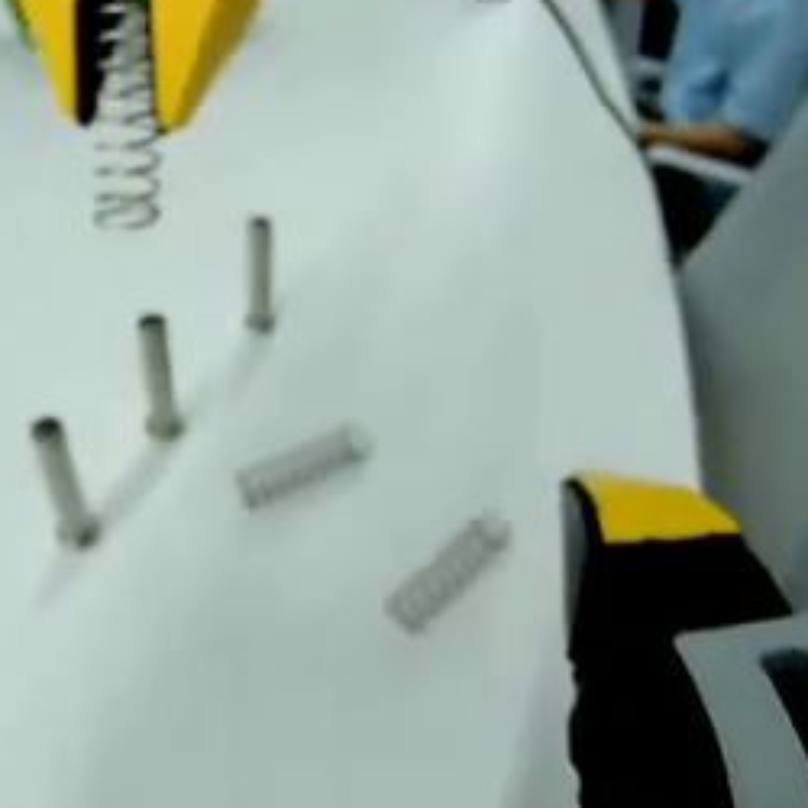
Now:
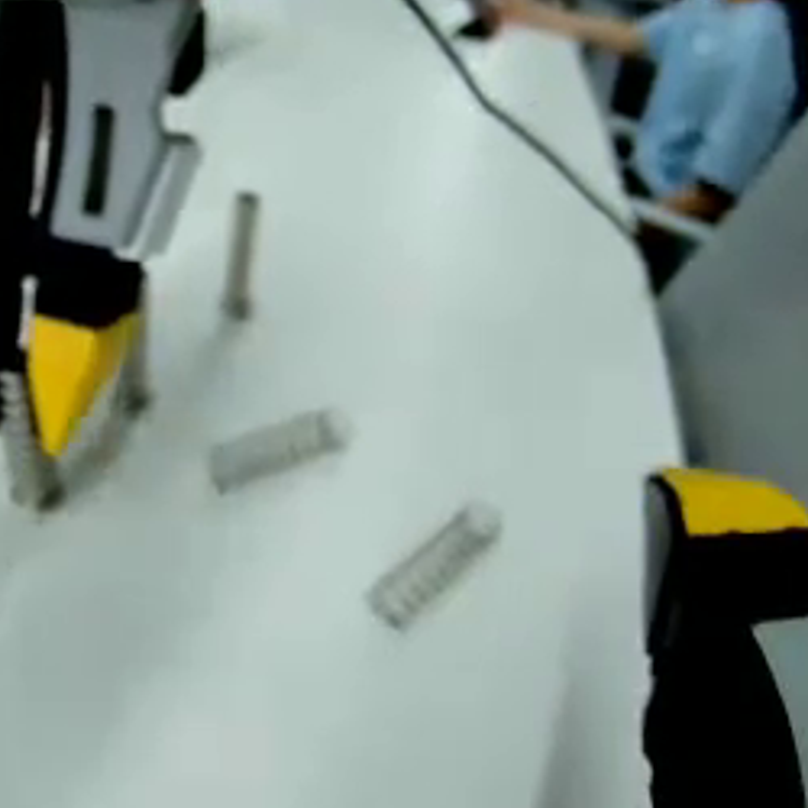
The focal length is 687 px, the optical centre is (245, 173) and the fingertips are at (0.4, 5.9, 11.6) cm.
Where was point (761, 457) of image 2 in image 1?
[773, 448]
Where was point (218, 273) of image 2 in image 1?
[241, 294]
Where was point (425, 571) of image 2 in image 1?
[442, 577]
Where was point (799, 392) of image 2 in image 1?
out of view
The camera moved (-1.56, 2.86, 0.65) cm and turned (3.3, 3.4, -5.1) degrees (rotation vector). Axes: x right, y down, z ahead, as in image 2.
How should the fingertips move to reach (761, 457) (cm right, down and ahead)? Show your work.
Same point in image 1: (773, 448)
Lens distortion: too large to triangulate
Estimated depth ≈ 21.4 cm
Right of the camera ≈ 22.1 cm
Down from the camera ≈ 12.1 cm
From the fingertips = (right, down, depth) − fingertips = (22.1, 12.1, 21.4) − (0.4, 5.9, 11.6) = (21.7, 6.2, 9.8) cm
Is that point where the fingertips would close? no
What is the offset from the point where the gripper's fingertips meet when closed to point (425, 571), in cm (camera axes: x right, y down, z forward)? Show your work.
Same point in image 1: (442, 577)
Lens distortion: too large to triangulate
Estimated depth ≈ 18.6 cm
Right of the camera ≈ 5.7 cm
Down from the camera ≈ 12.6 cm
From the fingertips = (right, down, depth) − fingertips = (5.7, 12.6, 18.6) − (0.4, 5.9, 11.6) = (5.3, 6.7, 7.0) cm
Is that point where the fingertips would close? no
